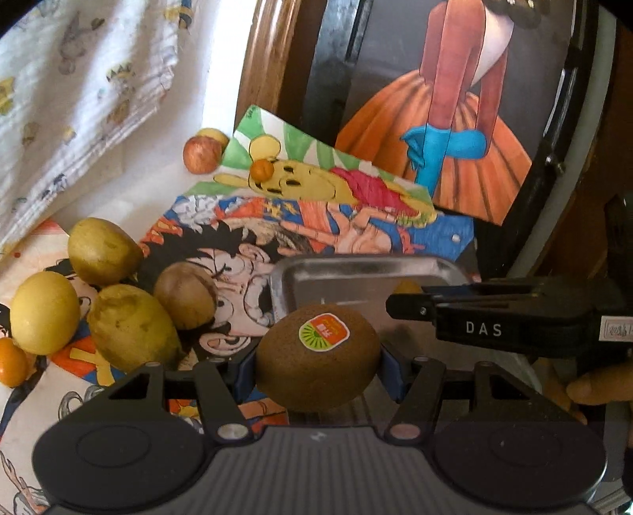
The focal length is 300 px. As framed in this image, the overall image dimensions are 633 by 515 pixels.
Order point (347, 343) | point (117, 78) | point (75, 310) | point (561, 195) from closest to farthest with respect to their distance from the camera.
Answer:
point (347, 343), point (75, 310), point (117, 78), point (561, 195)

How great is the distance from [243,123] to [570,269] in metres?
0.904

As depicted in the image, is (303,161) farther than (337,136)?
No

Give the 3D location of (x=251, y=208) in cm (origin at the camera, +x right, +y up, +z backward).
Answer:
(-7.8, 7.8, -33.1)

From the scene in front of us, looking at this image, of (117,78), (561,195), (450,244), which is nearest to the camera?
(117,78)

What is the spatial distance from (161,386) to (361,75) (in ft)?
2.435

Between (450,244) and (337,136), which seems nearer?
(450,244)

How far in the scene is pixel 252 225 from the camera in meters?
0.320

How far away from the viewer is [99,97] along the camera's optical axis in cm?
19.4

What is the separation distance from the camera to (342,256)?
28.5cm

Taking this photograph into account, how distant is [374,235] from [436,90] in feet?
1.833

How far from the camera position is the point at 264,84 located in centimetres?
42.9

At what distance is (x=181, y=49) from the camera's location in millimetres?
314

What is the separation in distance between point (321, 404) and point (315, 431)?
0.195 ft

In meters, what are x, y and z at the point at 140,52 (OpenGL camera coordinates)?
(-0.203, 0.254, -0.213)

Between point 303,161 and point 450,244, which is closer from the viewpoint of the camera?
point 450,244

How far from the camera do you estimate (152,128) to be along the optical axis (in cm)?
34.4

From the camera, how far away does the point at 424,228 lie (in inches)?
13.06

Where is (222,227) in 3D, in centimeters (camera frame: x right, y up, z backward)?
(-10.7, 5.3, -31.2)

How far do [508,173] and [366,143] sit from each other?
0.459 m

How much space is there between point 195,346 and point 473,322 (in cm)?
17.6

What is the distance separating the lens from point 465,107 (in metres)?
0.616

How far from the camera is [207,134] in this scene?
427 millimetres
